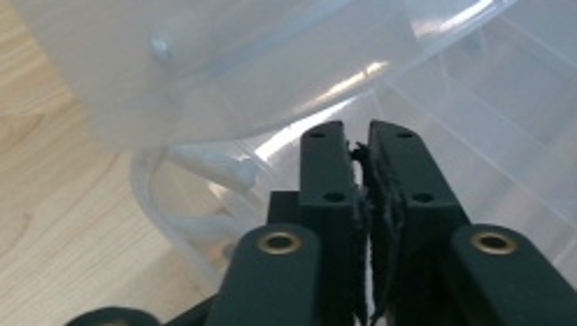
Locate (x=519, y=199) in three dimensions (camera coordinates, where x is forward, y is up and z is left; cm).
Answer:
(32.7, -2.4, -15.5)

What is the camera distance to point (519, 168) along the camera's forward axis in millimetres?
339

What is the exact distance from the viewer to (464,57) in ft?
1.268

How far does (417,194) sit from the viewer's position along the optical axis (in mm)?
85

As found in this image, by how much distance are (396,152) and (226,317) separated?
2.09 inches

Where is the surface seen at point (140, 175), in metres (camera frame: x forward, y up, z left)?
(0.328, -0.008, 0.094)

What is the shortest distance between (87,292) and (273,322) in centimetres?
26.3

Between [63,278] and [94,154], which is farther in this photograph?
[94,154]

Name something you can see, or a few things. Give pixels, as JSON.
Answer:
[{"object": "lid", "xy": [210, 22]}]

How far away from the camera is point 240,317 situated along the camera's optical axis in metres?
0.061

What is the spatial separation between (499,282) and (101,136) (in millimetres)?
295

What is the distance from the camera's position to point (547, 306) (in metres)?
0.061

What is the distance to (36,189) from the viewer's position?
327 millimetres

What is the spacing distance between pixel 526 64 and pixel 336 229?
1.195ft

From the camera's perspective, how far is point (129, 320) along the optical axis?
2.55 inches

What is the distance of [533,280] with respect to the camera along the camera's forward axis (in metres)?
0.065

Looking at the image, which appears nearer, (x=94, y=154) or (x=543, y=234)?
(x=543, y=234)

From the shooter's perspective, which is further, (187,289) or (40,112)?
(40,112)
